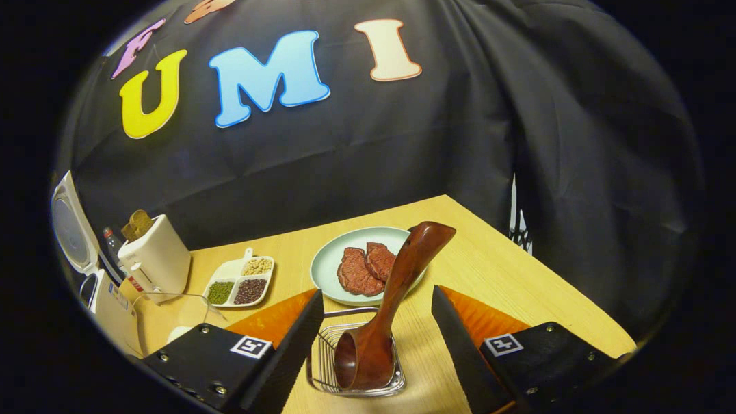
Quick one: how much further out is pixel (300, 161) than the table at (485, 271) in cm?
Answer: 28.5
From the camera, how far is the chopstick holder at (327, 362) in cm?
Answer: 19.3
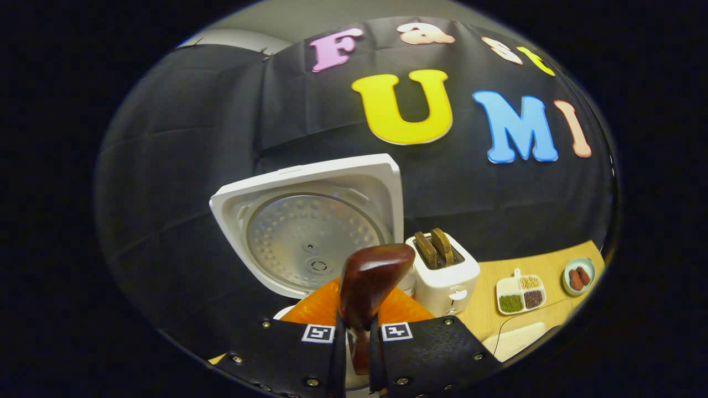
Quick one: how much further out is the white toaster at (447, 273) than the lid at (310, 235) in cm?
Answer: 6.3
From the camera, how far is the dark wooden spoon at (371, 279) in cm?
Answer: 7.0
